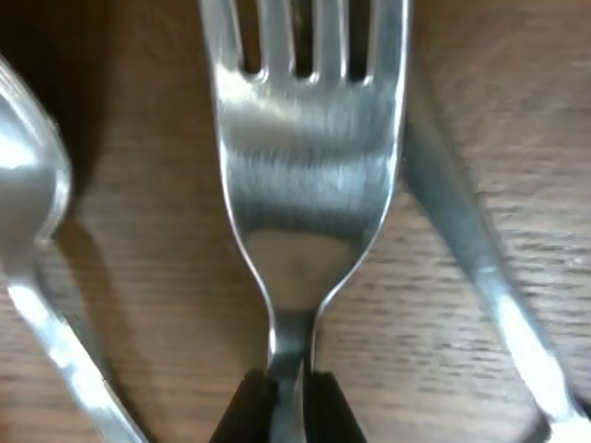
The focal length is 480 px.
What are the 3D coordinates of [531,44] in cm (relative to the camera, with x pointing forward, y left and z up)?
(6.8, -3.4, 2.5)

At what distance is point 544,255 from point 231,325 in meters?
0.062

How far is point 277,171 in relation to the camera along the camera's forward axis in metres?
0.075

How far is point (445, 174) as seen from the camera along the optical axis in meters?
0.079

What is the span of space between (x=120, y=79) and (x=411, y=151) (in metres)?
0.049

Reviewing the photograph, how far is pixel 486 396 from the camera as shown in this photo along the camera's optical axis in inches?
4.06

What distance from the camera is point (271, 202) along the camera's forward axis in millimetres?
78

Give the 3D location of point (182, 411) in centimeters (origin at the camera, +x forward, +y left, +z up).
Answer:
(11.7, 2.8, -4.7)

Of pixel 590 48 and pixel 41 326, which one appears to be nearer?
pixel 590 48

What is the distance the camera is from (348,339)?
0.099 meters

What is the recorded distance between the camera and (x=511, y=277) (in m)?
0.088

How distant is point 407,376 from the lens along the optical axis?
103 mm

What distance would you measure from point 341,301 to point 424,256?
0.062 ft

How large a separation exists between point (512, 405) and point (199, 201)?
0.263 ft

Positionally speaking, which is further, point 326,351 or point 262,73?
point 326,351

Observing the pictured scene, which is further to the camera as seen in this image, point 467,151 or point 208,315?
point 208,315

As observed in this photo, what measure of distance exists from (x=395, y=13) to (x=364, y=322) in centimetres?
5.8

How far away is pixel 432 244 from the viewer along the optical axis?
86 mm

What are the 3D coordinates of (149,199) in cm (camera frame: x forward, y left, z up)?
(8.8, 2.7, 0.4)

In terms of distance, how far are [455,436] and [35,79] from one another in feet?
0.374

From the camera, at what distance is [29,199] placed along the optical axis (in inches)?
3.29
